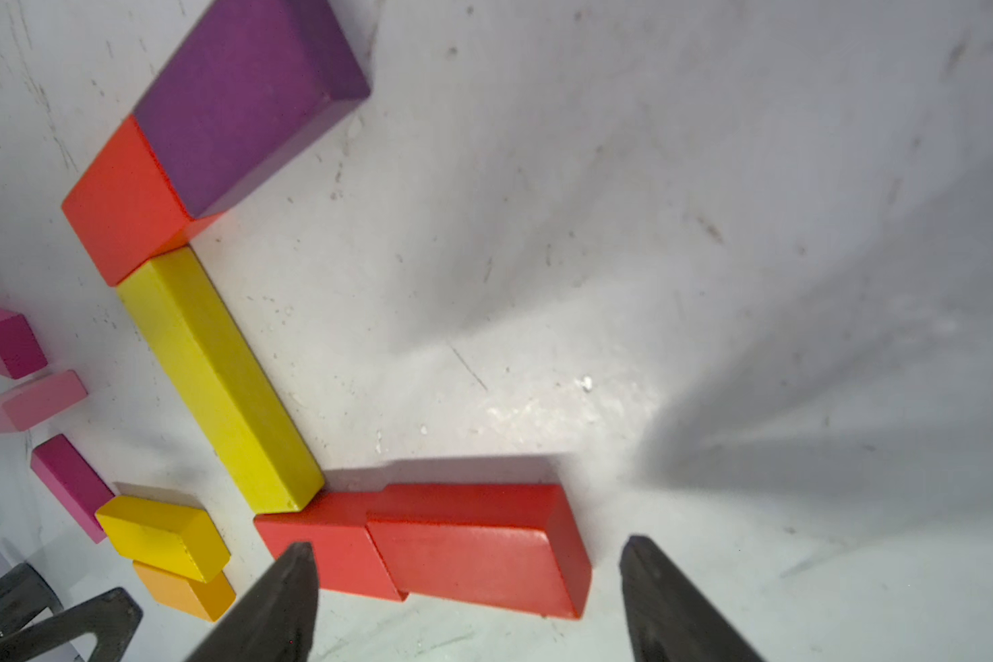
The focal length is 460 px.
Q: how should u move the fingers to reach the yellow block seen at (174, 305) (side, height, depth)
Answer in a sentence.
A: For the jaws to reach the yellow block seen at (174, 305), they need to travel 9.0 centimeters to the left, 2.6 centimeters up and 6.2 centimeters forward.
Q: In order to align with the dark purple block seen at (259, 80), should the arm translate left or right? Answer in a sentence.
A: For alignment with the dark purple block seen at (259, 80), the direction of travel is left.
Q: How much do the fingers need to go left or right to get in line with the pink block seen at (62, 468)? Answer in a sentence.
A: I need to move sideways to line up with the pink block seen at (62, 468), and the move is 23.7 centimeters to the left.
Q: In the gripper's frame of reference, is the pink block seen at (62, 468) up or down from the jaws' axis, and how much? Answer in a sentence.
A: The gripper's vertical error to the pink block seen at (62, 468), expressed in its own frame, is 11.0 centimeters down.
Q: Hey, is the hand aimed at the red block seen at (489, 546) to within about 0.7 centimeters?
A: No.
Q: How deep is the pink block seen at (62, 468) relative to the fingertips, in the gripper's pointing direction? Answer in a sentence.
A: Moving straight along its axis, the tool tip reaches the level of the pink block seen at (62, 468) after 13.3 centimeters.
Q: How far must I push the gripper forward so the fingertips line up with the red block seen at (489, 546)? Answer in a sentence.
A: To be level with the red block seen at (489, 546), the gripper must still advance 1.7 centimeters.
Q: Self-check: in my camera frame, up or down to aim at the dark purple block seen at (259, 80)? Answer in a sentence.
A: Going by the hand-eye camera, the hand must shift toward the dark purple block seen at (259, 80) up.
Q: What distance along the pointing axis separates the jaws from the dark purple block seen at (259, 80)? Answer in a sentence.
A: Depth-wise, along the approach, the dark purple block seen at (259, 80) lies in front of the fingers by 4.0 centimeters.
